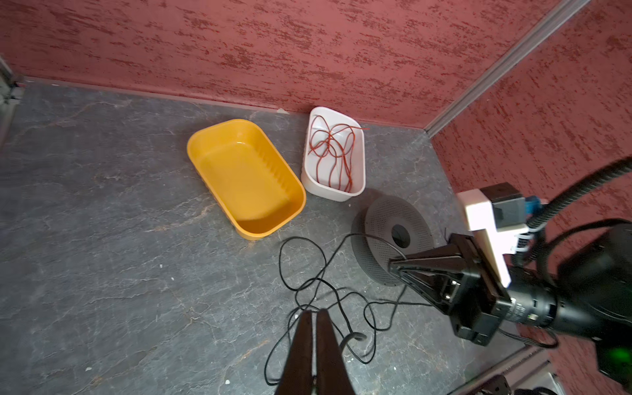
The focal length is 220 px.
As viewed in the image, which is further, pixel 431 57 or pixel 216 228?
pixel 431 57

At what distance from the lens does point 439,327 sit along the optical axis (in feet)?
1.780

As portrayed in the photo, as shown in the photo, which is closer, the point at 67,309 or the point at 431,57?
the point at 67,309

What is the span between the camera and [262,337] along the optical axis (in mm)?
400

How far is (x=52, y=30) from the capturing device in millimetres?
398

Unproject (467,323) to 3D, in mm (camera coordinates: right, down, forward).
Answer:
(161, 124, 231)

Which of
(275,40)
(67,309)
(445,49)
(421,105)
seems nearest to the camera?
(67,309)

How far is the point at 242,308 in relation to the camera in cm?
40.7

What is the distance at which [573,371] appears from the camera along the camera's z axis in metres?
0.583

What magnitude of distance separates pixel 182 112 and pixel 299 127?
11.63 inches

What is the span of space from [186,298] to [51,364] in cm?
16.6

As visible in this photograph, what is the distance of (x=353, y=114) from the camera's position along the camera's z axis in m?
0.755

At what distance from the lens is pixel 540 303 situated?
0.224 meters

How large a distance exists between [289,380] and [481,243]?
24.8 centimetres

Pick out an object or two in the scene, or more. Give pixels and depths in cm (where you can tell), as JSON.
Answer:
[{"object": "yellow tray", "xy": [244, 174], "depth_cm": 51.6}, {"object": "dark grey perforated spool", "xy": [393, 235], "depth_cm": 55.6}, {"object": "white tray", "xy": [308, 171]}]

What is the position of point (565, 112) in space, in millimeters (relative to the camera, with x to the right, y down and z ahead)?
(664, -206, 586)

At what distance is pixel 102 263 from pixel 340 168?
0.531 metres

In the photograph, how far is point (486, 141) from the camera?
75.5 cm
